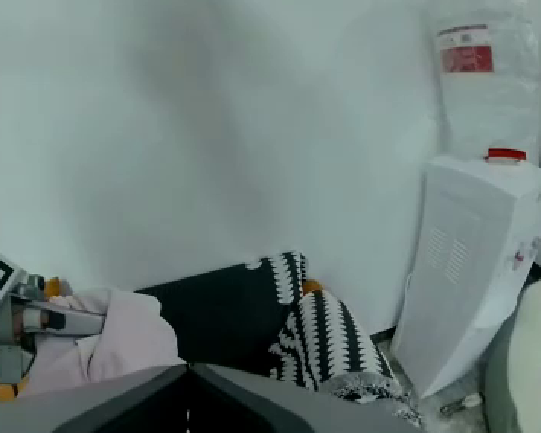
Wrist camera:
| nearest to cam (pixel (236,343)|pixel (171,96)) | Pixel (171,96). |
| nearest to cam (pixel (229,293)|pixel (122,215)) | Pixel (122,215). |
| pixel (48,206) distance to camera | 452 mm. |
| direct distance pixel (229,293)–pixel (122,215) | 393 mm. |
